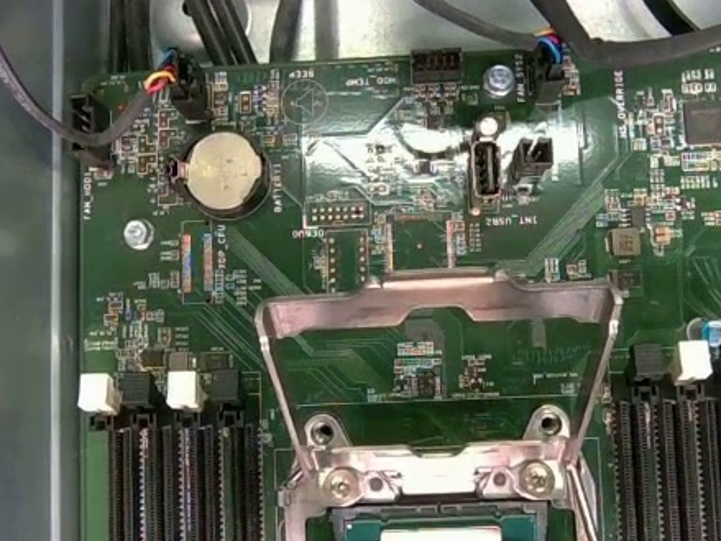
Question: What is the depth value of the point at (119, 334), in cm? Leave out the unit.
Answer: 16.9

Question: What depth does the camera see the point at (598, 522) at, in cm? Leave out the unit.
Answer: 15.0

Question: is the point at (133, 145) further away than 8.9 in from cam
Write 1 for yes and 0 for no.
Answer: 0

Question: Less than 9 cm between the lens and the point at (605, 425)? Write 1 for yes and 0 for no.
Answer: 0

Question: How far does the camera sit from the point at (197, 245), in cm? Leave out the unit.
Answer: 17.1

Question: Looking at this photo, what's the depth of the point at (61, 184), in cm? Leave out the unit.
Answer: 17.1

